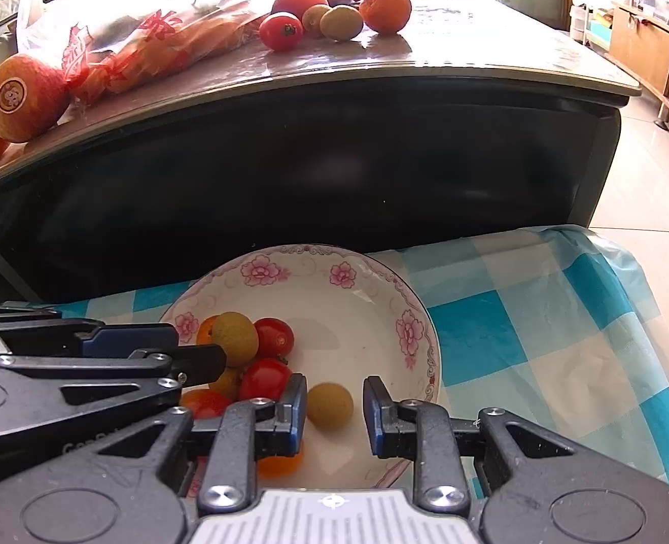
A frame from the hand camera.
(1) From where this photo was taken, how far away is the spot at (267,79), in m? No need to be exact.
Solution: About 0.18m
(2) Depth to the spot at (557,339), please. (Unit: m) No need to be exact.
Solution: About 0.20m
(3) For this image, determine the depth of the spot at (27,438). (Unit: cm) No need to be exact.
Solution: About 6cm
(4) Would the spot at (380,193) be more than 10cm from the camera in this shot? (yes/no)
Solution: Yes
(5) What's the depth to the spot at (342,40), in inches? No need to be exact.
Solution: About 8in
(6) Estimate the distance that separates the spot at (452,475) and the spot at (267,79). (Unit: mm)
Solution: About 191mm
